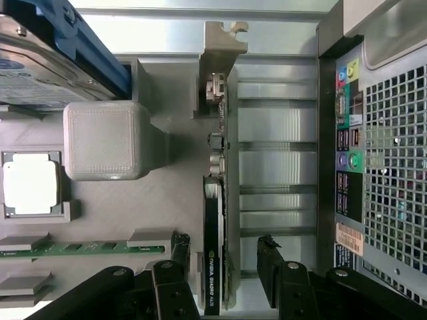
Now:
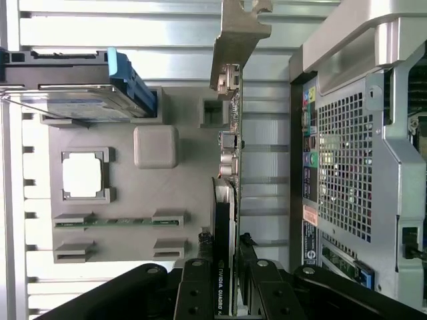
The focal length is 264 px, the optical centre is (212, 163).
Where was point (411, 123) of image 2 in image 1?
out of view
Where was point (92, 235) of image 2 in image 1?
[47, 265]
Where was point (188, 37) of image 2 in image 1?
out of view
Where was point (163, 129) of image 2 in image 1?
[119, 108]
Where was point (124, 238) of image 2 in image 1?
[92, 268]
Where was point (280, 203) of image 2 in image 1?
[304, 220]
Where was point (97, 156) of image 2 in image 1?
[51, 157]
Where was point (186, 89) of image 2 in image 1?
[175, 65]
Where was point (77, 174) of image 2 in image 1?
[24, 182]
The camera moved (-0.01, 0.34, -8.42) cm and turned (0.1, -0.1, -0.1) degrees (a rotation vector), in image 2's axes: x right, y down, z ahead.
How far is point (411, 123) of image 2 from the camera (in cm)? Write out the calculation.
Same point in image 1: out of view, so can't triangulate
Depth ≈ 30.9 cm
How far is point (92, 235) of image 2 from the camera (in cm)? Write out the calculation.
Same point in image 1: (47, 265)
Lens distortion: small
Without the rotation = (47, 265) rotated by (-0.1, 0.1, 0.1) degrees = (47, 265)
Parallax in x = 47 - 92 = -45 px
Pixels from centre = 47 - 212 = -165 px
Depth = (focal length · move right - pixels from centre · move ahead) / parallax = (264 · (-0.01) - (-165) · (-8.42)) / (-45) = (-2.64 - 1389.3) / (-45) = -1391.94 / (-45) = 30.9 cm
